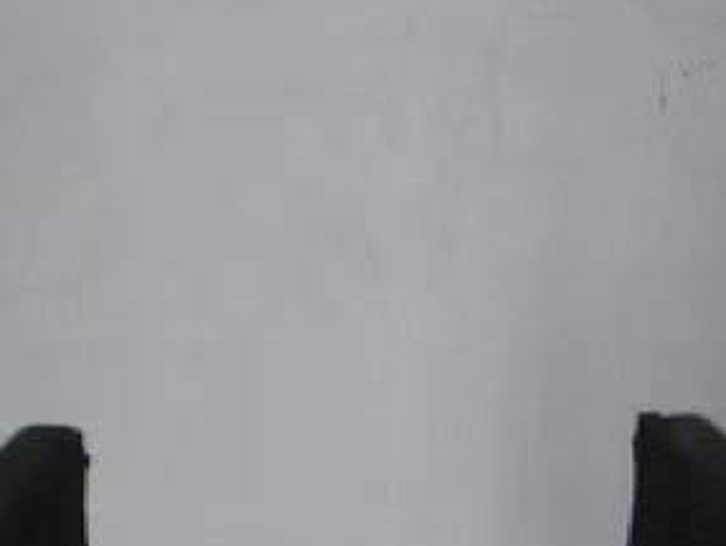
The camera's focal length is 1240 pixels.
How far does the camera sit from the spot at pixel <602, 295> (cm)? Digits only. -> 35.2
I want to know how far the spot at pixel <597, 427> is from the camera. (Unit: cm) Digits only. -> 34.1
Kindly provide the distance between the spot at pixel <597, 427> and the spot at pixel <369, 450>. (Unit: cm) Digits only. -> 6.5
please estimate depth for the spot at pixel <305, 123>
(Unit: cm) Digits only. -> 39.3
